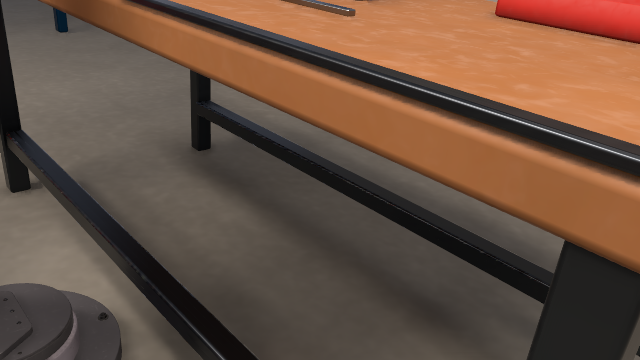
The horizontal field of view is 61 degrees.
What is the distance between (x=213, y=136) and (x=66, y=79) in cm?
128.9

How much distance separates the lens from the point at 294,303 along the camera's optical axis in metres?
1.556

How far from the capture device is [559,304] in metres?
0.456

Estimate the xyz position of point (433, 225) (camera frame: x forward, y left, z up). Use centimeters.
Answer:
(155.1, -32.5, -13.0)

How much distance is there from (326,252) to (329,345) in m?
0.442

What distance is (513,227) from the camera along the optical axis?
2.079m

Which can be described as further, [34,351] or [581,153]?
[34,351]

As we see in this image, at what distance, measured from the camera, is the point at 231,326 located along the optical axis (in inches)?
56.98

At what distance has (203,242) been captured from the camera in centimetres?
180.6

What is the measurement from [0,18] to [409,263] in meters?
1.557

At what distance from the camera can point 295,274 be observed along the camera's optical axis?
1.685m

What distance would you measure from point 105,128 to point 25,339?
5.480 ft

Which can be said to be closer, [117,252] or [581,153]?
[581,153]

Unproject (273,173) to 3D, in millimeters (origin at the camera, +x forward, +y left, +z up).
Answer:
(2344, 201, 28)

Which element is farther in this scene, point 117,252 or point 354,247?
point 354,247

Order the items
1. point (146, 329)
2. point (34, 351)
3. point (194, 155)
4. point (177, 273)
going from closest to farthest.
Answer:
point (34, 351) → point (146, 329) → point (177, 273) → point (194, 155)

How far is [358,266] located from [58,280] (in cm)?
89.9

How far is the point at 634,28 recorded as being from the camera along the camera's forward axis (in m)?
0.904

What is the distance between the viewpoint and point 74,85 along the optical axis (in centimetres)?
323.8

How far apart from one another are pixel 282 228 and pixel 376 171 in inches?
27.00

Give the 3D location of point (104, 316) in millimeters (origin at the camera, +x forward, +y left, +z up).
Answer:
(1362, 541, -343)

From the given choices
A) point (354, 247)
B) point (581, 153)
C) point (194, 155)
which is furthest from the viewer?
point (194, 155)

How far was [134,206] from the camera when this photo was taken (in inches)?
78.18
